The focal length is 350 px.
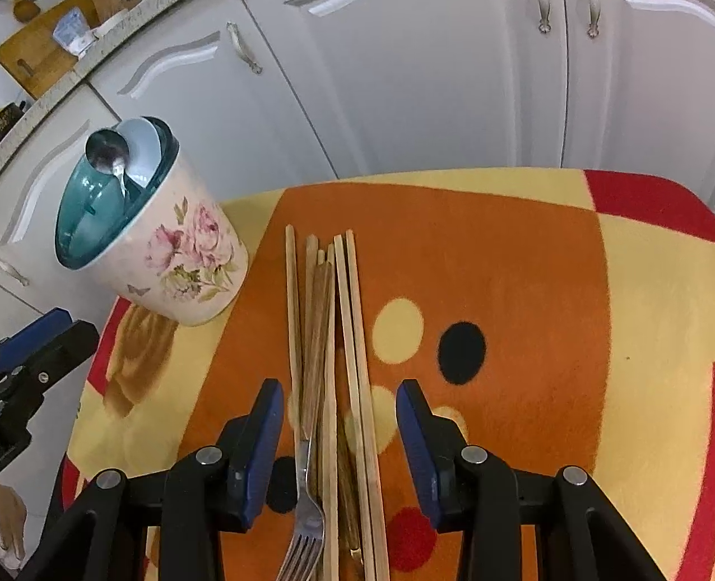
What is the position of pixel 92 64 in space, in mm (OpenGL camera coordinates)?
(-523, 472, -427)

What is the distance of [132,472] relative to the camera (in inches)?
8.08

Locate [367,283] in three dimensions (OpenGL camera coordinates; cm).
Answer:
(0.7, 0.5, -22.9)

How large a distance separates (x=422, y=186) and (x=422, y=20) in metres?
0.312

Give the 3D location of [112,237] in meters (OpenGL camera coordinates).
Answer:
(-0.138, 0.032, -0.159)

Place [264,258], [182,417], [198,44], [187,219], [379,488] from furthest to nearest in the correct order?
[198,44], [264,258], [182,417], [187,219], [379,488]

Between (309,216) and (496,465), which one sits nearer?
(496,465)

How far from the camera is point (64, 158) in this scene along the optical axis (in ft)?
1.611

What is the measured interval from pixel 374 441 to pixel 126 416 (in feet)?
0.721

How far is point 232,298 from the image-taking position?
0.260 metres

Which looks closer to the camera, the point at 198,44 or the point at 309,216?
the point at 309,216

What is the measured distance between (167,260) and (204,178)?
693 mm

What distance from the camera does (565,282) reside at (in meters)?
0.184

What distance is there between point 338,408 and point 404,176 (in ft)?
0.613

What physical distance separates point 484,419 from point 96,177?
326 millimetres

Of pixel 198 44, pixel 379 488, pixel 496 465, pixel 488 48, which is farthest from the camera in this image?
pixel 198 44

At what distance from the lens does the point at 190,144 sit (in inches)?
26.29

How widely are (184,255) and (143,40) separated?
556mm

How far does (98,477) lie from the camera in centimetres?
5.7

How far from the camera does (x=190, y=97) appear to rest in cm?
54.3

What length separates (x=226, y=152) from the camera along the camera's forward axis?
683 mm

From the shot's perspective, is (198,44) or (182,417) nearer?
(182,417)

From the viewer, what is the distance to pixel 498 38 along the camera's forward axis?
35.3 cm
